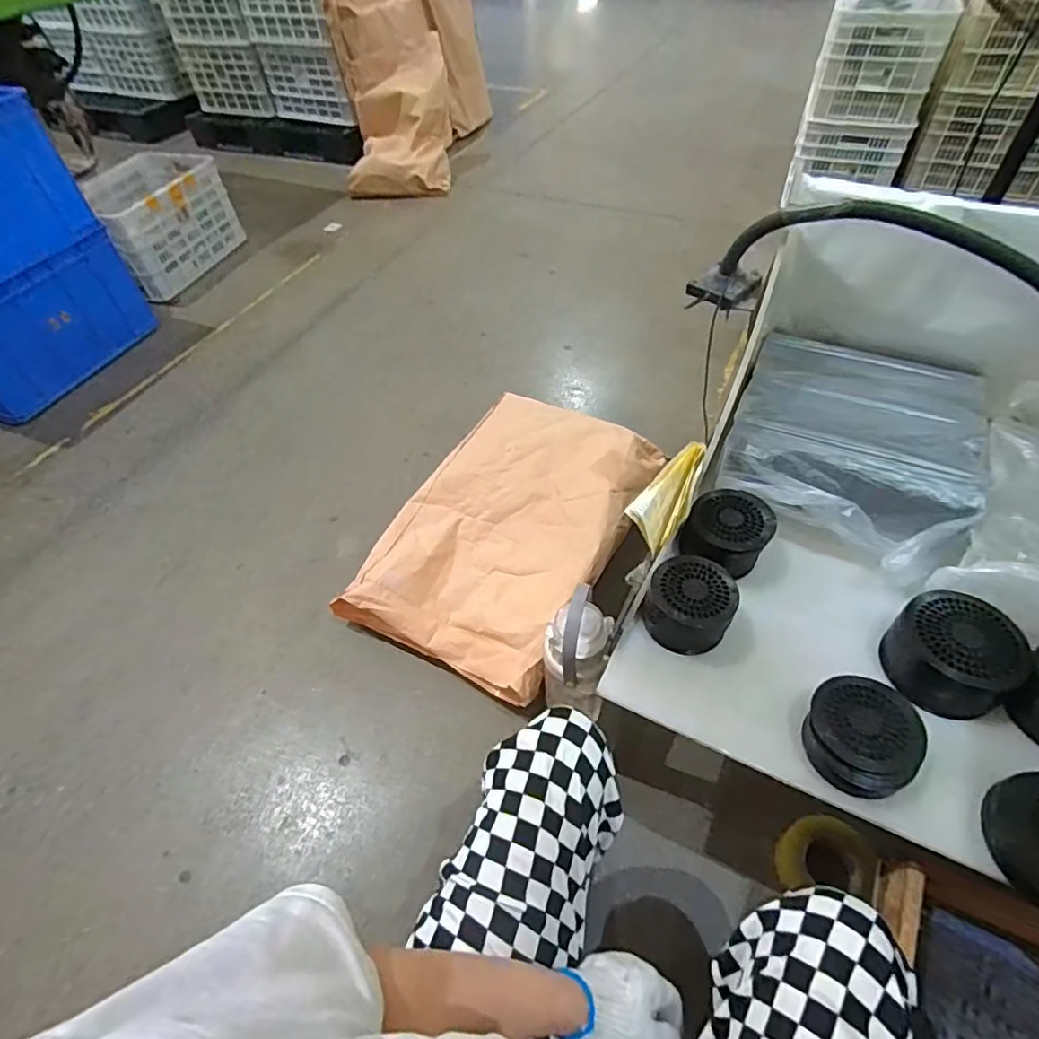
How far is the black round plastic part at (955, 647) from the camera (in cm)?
64.3
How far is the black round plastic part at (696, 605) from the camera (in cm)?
69.9
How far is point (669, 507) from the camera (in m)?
0.715
